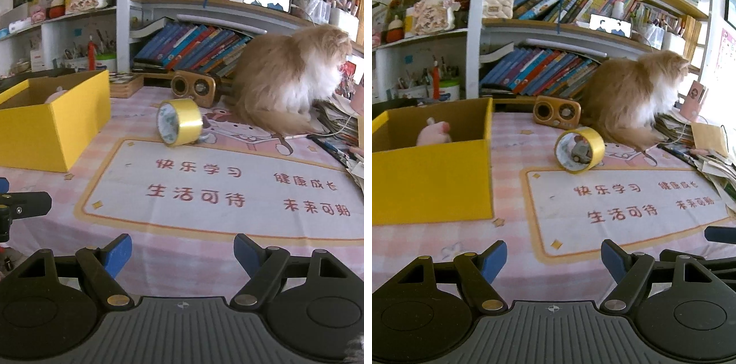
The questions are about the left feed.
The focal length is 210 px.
Question: For this image, is the surface at x=240, y=274 less than 20 in away from the camera?
A. Yes B. No
Answer: A.

Question: Which one is more distant from the lens: the small brown radio at pixel x=193, y=87 or the printed pink mat at pixel x=219, y=193?
A. the small brown radio B. the printed pink mat
Answer: A.

Question: What's the z-distance of the yellow cardboard box at pixel x=41, y=129 from the camera?
A. 5.7 in B. 10.0 in C. 17.8 in
Answer: B.

Question: need distance the small brown radio at pixel x=193, y=87 to the yellow cardboard box at pixel x=41, y=129
A. 3.4 in B. 1.6 in C. 15.5 in D. 7.2 in
Answer: C.

Question: Looking at this photo, would you say the surface at x=263, y=228 is nearer to the camera than the surface at x=74, y=56?
A. No B. Yes
Answer: B.

Question: Could you figure out which of the surface at x=234, y=93 and the surface at x=86, y=155 is farther away?
A. the surface at x=86, y=155 B. the surface at x=234, y=93
Answer: B.

Question: I'd like the distance from the camera to the surface at x=130, y=227.
A. 19.0 in B. 9.6 in C. 13.5 in D. 26.8 in
Answer: B.

Question: Find the distance between the surface at x=82, y=80 and the camera.
A. 8.1 in B. 15.8 in
Answer: B.

